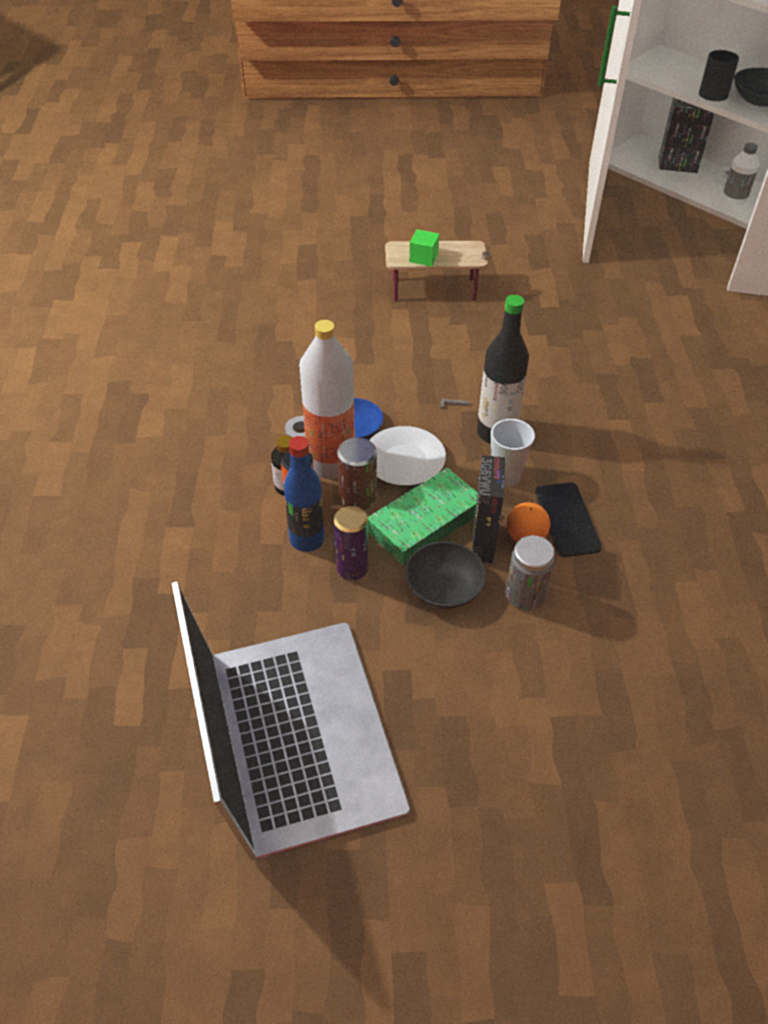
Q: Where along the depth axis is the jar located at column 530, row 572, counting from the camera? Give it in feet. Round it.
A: 5
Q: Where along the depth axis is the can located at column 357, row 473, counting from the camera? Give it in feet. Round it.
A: 5
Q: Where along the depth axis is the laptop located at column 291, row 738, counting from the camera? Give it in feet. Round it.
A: 4
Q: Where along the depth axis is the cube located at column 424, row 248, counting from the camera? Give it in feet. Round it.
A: 6
